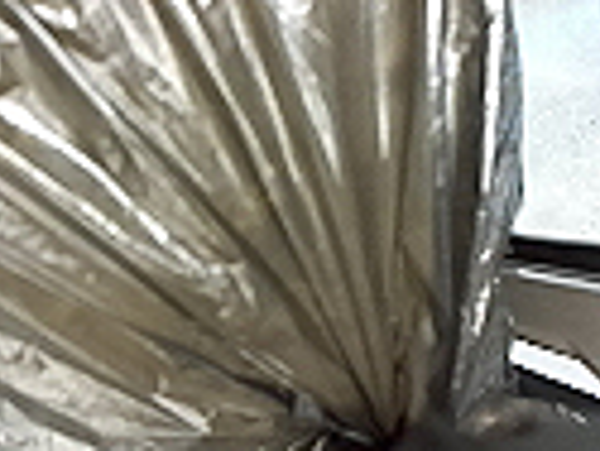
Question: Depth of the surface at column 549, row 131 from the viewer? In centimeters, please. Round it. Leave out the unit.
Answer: 119

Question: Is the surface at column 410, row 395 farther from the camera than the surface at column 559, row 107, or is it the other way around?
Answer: surface at column 559, row 107

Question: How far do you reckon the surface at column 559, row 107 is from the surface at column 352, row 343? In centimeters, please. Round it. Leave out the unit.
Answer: 132

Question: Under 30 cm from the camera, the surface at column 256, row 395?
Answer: Yes.

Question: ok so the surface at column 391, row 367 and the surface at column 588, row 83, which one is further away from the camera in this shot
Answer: surface at column 588, row 83

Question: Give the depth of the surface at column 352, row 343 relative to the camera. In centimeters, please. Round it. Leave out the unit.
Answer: 13

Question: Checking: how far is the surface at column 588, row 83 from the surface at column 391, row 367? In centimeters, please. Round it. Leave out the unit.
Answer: 144

